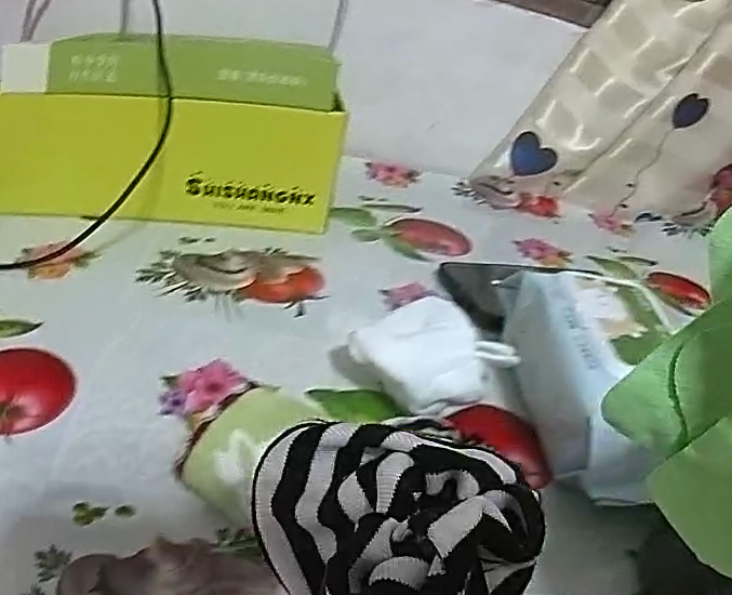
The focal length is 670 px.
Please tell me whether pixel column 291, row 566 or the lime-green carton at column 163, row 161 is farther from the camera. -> lime-green carton at column 163, row 161
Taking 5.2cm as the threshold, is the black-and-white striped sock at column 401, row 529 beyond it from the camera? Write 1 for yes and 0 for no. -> 1
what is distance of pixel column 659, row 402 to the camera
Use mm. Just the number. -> 164
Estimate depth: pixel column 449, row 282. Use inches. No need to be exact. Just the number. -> 18
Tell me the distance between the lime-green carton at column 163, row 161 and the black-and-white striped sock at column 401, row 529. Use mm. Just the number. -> 408
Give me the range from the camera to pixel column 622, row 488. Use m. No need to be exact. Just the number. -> 0.27
